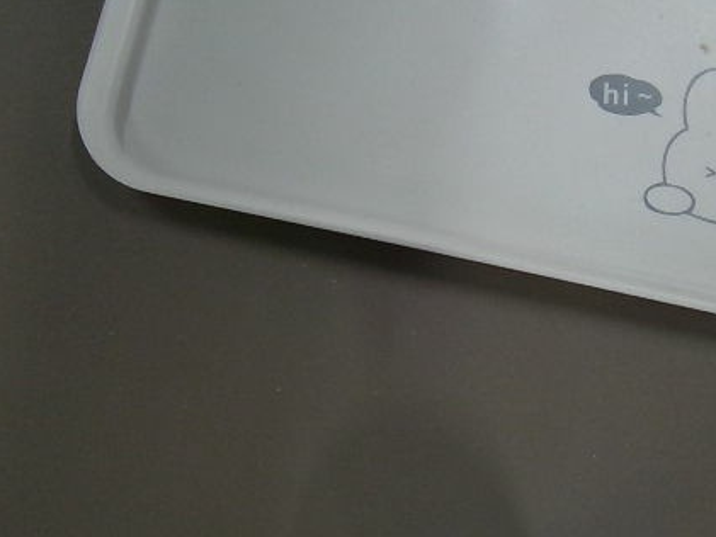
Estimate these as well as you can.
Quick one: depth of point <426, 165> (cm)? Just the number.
30.3
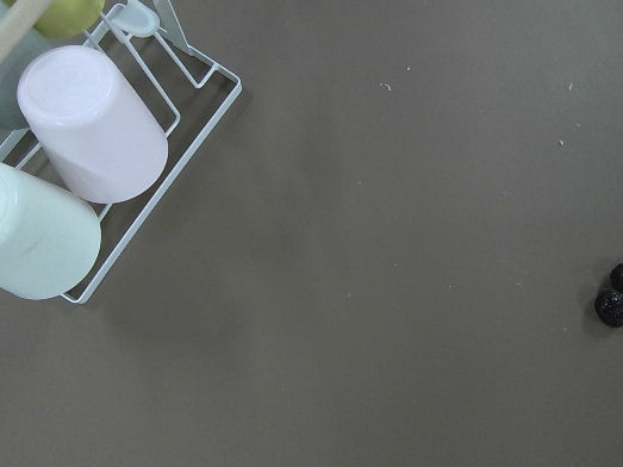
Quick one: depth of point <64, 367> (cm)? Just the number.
44.0
